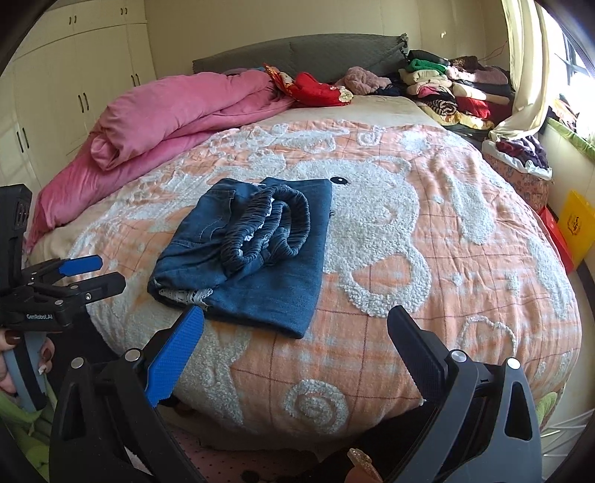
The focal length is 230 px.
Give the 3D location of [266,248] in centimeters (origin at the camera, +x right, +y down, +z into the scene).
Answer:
(-3.0, 0.5, 23.1)

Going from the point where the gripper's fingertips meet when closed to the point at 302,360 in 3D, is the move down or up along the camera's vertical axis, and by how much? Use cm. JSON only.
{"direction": "down", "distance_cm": 6.8}

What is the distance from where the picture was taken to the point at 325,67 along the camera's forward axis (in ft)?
5.199

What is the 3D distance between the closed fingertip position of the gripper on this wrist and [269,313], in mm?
70

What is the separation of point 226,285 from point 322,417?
0.163 metres

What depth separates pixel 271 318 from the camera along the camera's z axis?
0.187 metres

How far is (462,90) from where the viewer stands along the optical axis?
100.5 centimetres

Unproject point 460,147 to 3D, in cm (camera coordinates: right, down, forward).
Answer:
(48.1, -28.1, 49.2)

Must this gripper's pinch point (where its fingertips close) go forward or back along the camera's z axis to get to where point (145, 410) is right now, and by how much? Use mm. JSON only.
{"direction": "back", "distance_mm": 90}

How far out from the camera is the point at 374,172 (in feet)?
1.287

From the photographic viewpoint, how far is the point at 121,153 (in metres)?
0.464

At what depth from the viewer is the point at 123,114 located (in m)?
0.450

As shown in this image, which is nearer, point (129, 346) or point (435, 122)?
point (129, 346)

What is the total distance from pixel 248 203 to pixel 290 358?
0.169 meters

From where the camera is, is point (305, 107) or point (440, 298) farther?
point (305, 107)

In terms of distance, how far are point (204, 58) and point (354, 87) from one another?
1701 mm

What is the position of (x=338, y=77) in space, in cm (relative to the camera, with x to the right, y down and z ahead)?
(38.0, -148.3, 161.1)

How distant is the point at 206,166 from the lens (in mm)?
487

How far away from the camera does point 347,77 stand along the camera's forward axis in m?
1.372

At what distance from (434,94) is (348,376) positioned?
1.792 m

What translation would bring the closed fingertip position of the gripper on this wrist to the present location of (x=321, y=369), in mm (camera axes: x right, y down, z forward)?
(22, 75, 50)

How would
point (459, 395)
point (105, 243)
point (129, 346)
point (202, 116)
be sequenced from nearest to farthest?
1. point (459, 395)
2. point (129, 346)
3. point (105, 243)
4. point (202, 116)

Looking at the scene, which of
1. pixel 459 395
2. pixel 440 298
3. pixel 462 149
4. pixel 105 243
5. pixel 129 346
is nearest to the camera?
pixel 459 395

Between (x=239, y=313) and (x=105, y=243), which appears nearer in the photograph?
(x=239, y=313)

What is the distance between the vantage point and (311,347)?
0.190 metres

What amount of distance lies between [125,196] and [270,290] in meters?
0.534

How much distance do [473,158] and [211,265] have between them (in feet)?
2.045
